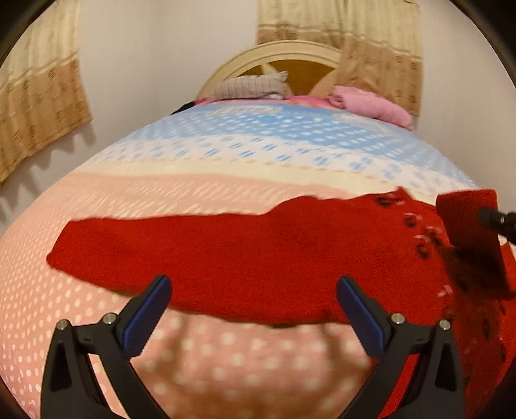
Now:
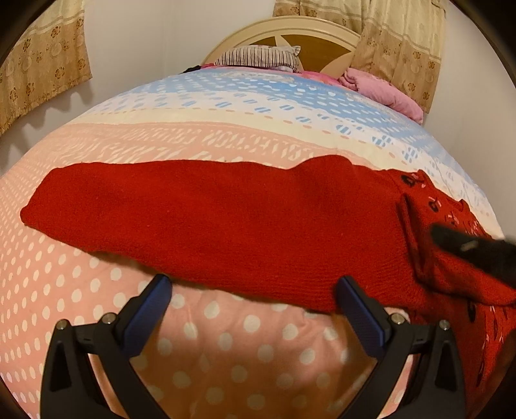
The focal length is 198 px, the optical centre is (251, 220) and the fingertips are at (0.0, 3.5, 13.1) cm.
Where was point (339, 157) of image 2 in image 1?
[309, 196]
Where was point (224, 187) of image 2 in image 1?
[212, 235]
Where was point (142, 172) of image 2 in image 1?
[146, 225]
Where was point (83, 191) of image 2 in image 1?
[98, 242]
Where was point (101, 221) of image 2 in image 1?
[117, 265]
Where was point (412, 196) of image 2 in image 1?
[387, 217]
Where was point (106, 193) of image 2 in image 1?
[118, 243]
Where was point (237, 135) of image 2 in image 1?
[222, 185]
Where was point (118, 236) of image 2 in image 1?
[132, 277]
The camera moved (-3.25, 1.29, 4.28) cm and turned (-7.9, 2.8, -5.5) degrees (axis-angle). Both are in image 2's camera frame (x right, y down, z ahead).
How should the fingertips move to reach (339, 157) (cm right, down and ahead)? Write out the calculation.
In image 1: (309, 196)
Lens distortion: too large to triangulate
Depth by eye: about 19.2 cm
Right of the camera: about 9.6 cm
Down from the camera: about -6.9 cm
Offset = (right, down, depth) - fingertips = (9.6, -6.9, 19.2) - (0.0, 3.5, 13.1) = (9.6, -10.4, 6.1) cm
Between the fingers? no
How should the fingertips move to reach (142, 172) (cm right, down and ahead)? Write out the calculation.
In image 1: (146, 225)
Lens distortion: too large to triangulate
Depth by eye: about 16.3 cm
Right of the camera: about -10.3 cm
Down from the camera: about -4.5 cm
Offset = (right, down, depth) - fingertips = (-10.3, -4.5, 16.3) - (0.0, 3.5, 13.1) = (-10.3, -8.0, 3.2) cm
Between the fingers? no
